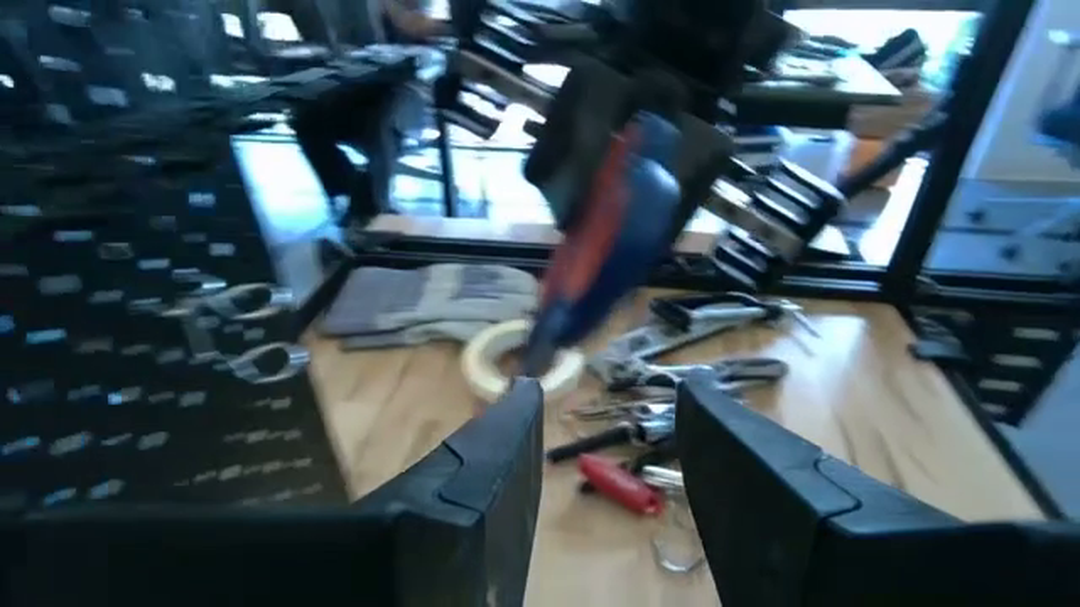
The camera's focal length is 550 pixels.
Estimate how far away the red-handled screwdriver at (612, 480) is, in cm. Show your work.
Physical span ≈ 7.5 cm
Edges: (580, 459), (658, 511)
Span in the image = √((658 - 580)² + (511 - 459)²) = 94 px
Depth = focal length × physical span / span in the image = 550 × 7.5 / 94 = 43.9 cm
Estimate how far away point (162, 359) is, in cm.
23.4
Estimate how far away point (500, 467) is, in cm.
6.8
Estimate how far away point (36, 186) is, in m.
0.181
